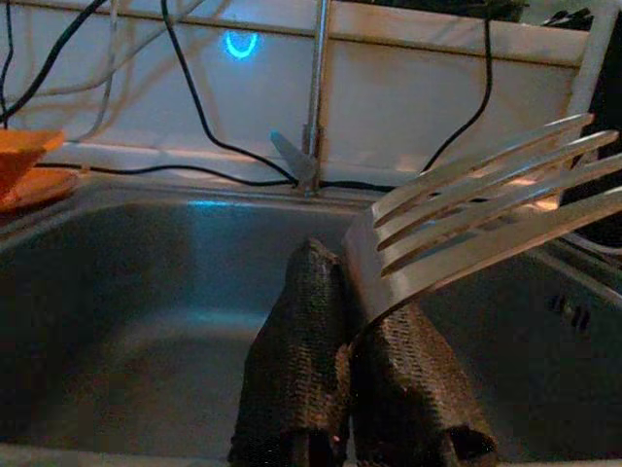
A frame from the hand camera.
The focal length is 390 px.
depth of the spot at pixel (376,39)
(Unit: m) ~0.477 m
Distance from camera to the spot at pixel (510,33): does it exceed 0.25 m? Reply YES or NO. YES
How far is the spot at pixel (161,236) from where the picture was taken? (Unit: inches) ~17.5 in
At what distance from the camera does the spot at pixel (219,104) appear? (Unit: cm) ~50.7 cm
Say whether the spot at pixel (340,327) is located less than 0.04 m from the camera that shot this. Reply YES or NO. NO
